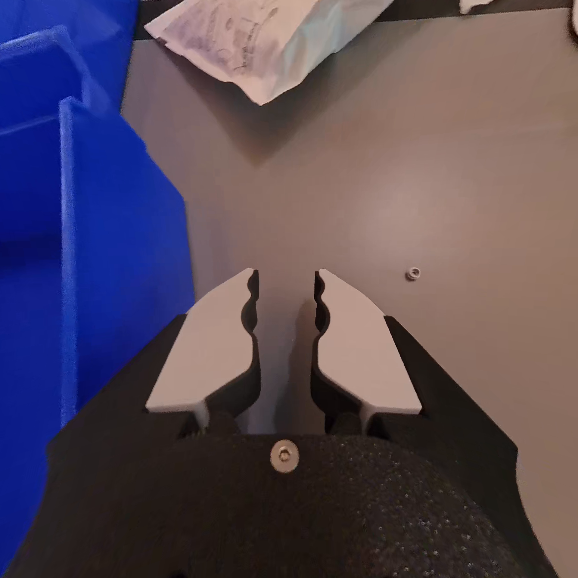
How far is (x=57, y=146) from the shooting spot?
13.6 centimetres

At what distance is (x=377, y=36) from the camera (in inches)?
7.78

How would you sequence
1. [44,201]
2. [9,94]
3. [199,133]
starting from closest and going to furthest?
[9,94] < [44,201] < [199,133]

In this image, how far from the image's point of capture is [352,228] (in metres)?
0.173

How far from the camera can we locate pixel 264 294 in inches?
6.82

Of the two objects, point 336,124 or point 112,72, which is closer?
point 336,124

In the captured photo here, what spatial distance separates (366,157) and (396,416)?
0.180m

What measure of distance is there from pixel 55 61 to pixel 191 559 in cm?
17.5

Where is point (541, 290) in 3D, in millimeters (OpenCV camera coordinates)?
(155, 1, 149)

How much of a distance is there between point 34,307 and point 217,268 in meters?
0.150

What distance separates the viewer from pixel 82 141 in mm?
94

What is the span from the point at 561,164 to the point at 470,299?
11.1cm

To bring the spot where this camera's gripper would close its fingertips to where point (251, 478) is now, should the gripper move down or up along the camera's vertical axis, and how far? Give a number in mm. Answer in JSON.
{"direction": "down", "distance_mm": 45}

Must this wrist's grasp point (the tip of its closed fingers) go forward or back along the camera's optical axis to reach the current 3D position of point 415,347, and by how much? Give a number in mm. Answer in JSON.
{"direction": "back", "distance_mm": 63}

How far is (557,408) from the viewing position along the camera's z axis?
13.7 centimetres

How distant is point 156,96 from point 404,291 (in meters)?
0.269

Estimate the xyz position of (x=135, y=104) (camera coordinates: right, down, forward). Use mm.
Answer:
(-140, -168, 221)

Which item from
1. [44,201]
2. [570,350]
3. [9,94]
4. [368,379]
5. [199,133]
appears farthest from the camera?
[199,133]

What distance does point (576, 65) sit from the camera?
0.170 m

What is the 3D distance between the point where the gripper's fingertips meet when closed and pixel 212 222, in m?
0.085

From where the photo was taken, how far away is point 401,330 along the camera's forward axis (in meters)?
0.087

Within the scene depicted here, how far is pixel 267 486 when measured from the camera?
0.045 m

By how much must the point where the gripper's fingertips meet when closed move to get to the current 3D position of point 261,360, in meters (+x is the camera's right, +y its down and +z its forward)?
(-0.017, 0.058, 0.021)

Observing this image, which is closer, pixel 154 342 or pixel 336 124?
pixel 154 342

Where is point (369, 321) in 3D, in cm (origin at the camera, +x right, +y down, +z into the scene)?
(3.0, 1.2, 9.0)

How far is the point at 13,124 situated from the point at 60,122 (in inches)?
2.72
